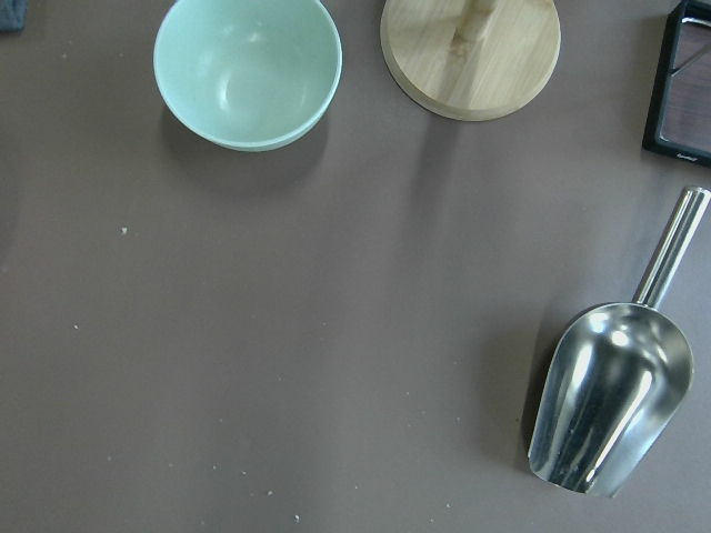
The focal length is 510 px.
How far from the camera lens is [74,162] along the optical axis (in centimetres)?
41.2

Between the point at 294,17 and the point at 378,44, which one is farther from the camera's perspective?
the point at 378,44

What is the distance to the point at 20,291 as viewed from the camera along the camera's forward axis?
15.68 inches

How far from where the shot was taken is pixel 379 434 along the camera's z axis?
39.0 cm

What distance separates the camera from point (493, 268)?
408 millimetres

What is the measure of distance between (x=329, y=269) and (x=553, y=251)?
7.06 inches

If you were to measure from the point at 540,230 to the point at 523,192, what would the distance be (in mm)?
33

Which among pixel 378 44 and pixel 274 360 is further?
pixel 378 44

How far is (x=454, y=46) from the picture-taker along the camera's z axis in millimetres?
420

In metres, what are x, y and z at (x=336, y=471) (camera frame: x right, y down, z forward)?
(-0.016, 0.155, 0.386)

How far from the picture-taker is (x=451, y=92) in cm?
41.5

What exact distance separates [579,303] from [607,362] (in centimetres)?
4.9

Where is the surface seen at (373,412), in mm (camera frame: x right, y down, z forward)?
(13, 113, 392)

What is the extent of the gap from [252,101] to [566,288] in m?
0.29

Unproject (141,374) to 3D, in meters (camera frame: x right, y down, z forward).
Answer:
(-0.164, 0.084, 0.392)

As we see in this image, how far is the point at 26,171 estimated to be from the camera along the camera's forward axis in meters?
0.41

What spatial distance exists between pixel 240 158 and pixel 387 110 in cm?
12.6

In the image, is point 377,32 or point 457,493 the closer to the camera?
point 457,493

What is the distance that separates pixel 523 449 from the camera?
1.282 feet

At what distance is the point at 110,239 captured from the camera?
0.41 metres
